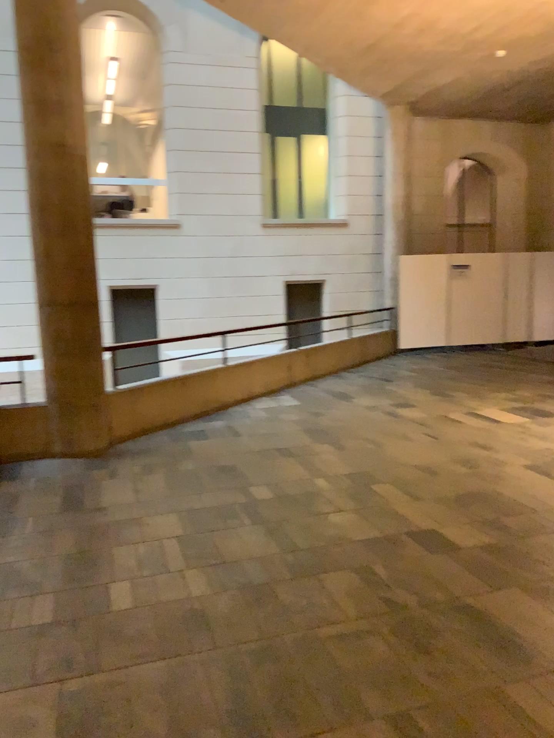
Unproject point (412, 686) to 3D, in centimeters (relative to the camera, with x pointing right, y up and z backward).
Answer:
(51, -121, -230)

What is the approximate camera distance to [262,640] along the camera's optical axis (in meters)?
2.61

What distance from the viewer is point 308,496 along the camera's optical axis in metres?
4.31

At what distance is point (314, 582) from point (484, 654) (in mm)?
896

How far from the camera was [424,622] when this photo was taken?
2709 millimetres

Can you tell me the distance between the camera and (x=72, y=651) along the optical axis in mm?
2574

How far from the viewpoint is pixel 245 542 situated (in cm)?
357

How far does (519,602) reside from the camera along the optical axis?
2.86 meters

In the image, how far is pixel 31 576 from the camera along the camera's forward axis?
10.6ft

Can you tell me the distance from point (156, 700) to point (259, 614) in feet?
2.20

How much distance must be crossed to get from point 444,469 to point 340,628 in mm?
2328

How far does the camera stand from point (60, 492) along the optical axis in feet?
14.8

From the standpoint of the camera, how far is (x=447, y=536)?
3584 millimetres

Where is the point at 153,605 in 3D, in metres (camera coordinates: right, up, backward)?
(-0.60, -1.14, -2.91)

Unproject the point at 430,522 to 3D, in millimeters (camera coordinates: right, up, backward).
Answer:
(945, -966, -3797)
